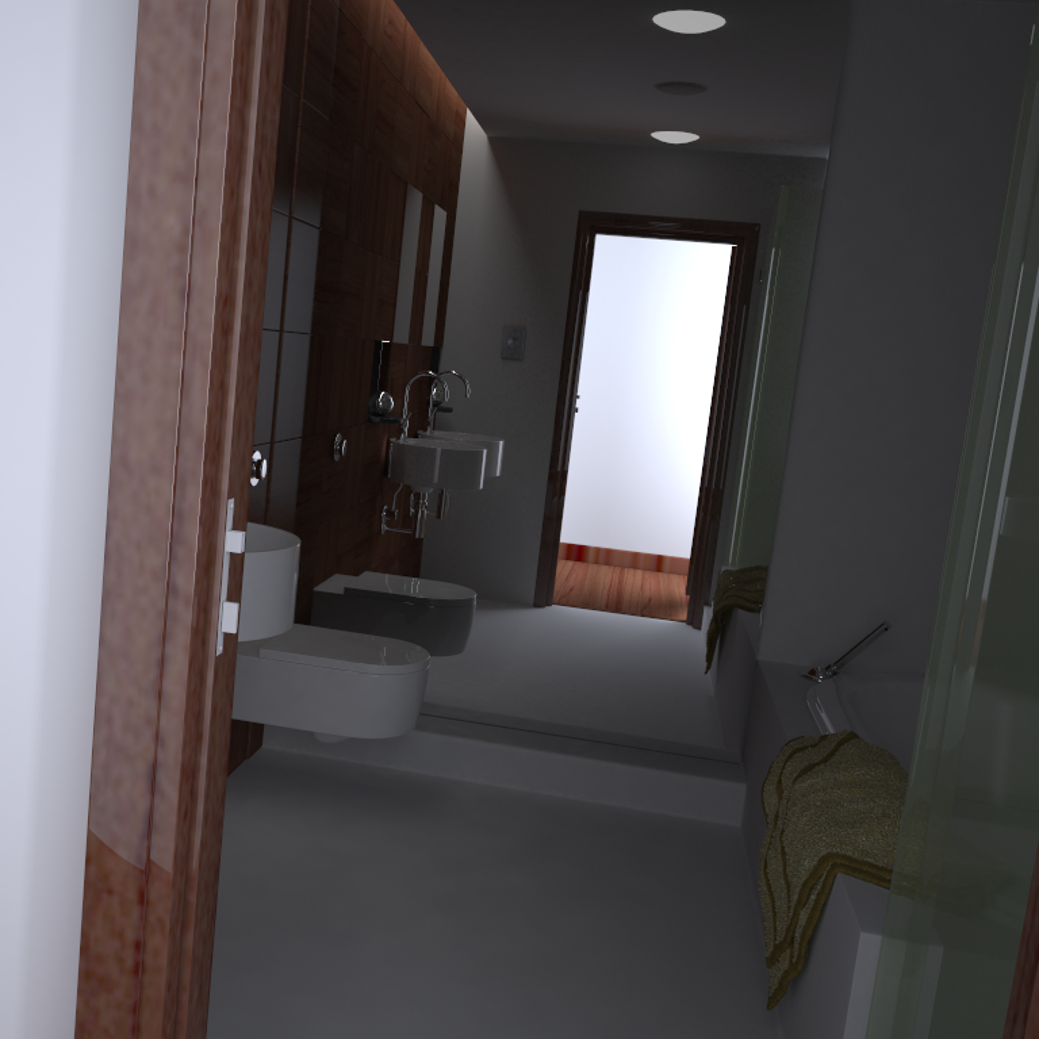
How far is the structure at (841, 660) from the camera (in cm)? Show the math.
Opposite edges: (808, 679), (890, 626)
True size ≈ 27.1 cm
Size in pixels = √((890 − 808)² + (679 − 626)²) = 98 px
Focal length ≈ 1200 px
Distance = focal length × true size / size in pixels = 1200 × 27.1 / 98 = 331.8 cm
